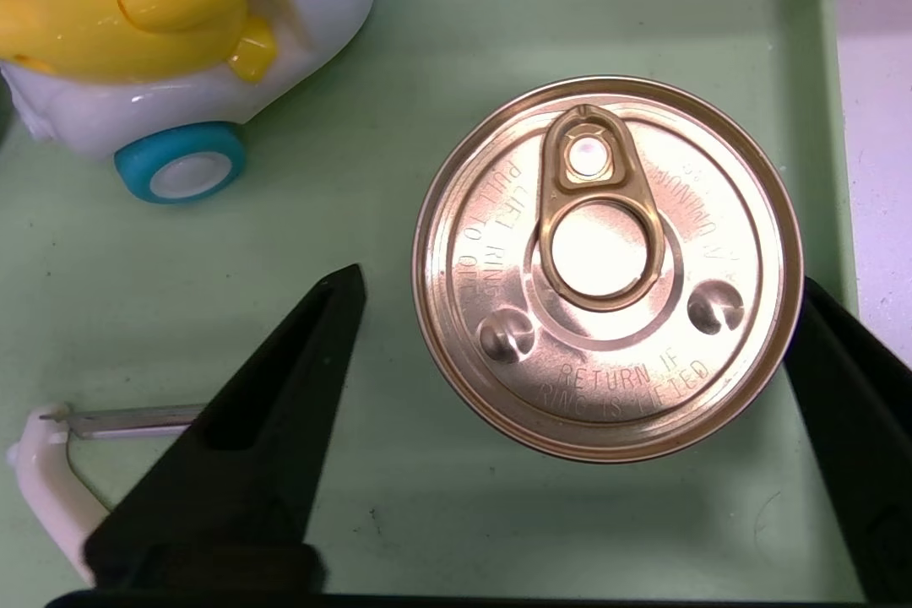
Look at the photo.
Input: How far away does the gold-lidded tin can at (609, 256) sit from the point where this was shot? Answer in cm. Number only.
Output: 9.6
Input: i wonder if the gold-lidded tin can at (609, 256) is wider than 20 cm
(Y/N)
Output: N
